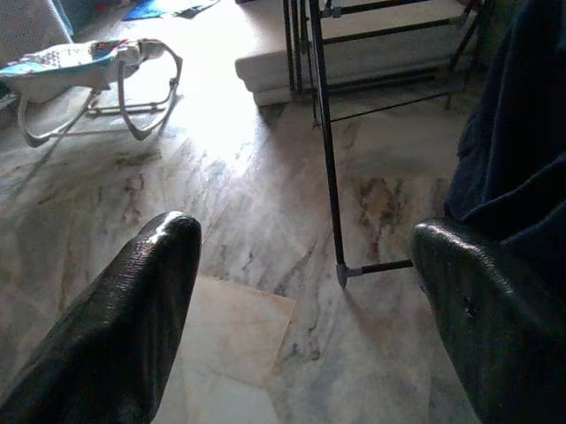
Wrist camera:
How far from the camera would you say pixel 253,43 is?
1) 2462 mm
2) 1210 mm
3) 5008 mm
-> 2
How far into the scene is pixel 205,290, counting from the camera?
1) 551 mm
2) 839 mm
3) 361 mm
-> 2
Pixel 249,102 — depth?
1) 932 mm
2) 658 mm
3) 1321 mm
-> 3
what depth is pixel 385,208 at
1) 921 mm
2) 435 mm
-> 1
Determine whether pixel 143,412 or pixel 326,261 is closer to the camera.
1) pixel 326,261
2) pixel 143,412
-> 2
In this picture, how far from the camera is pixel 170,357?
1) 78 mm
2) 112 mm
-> 1
